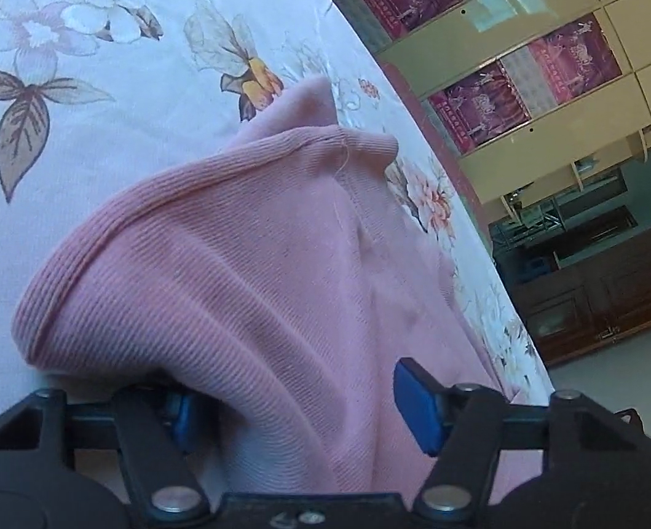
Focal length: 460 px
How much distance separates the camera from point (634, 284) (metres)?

2.80

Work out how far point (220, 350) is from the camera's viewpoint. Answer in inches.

4

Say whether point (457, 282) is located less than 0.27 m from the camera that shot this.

no

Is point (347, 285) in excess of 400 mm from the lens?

no

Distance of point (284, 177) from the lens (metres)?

0.21

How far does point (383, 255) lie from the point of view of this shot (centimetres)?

27

